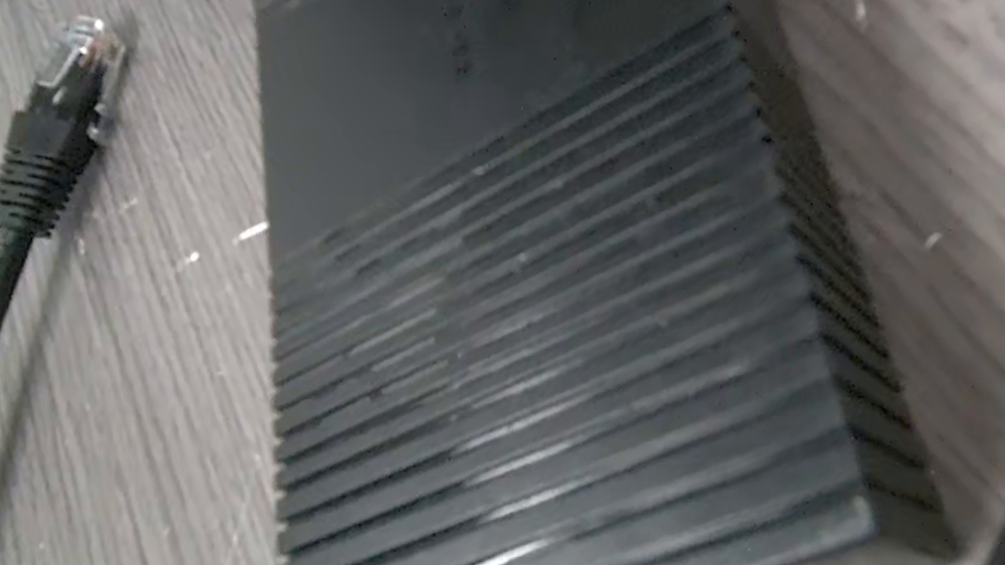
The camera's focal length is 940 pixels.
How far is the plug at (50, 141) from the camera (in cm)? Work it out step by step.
Actual span ≈ 4.5 cm
Opposite edges: (2, 228), (114, 30)
Span in the image = √((114 - 2)² + (228 - 30)²) = 227 px
Distance from the camera = focal length × actual span / span in the image = 940 × 4.5 / 227 = 18.6 cm
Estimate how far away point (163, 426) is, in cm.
16.4
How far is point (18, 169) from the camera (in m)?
0.187
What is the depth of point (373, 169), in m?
0.114
